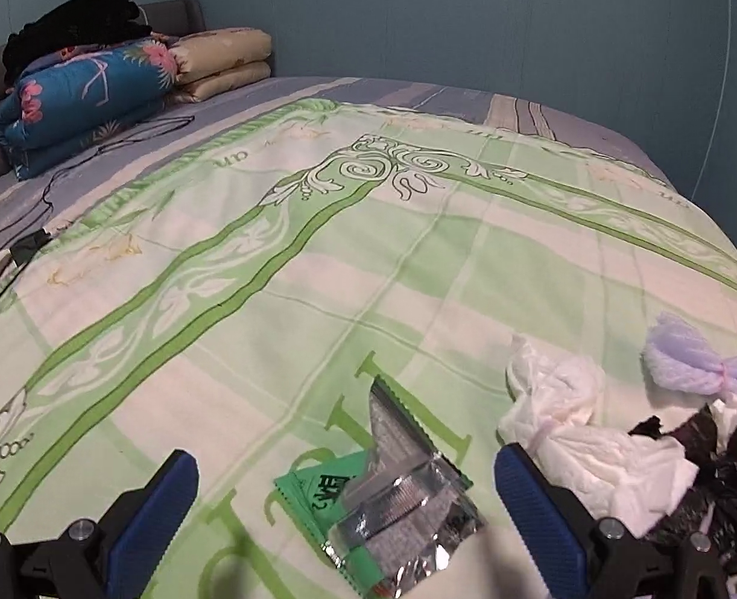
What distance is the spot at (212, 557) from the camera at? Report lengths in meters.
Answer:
Estimated at 0.117 m.
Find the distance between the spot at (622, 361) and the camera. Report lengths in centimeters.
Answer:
It's 21.8 cm away.
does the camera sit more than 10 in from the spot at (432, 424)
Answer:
no
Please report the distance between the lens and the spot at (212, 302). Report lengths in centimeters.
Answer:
Approximately 25.3 cm.
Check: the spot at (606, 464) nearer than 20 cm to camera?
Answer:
yes
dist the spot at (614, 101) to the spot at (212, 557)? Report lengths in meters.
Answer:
Around 1.733 m.
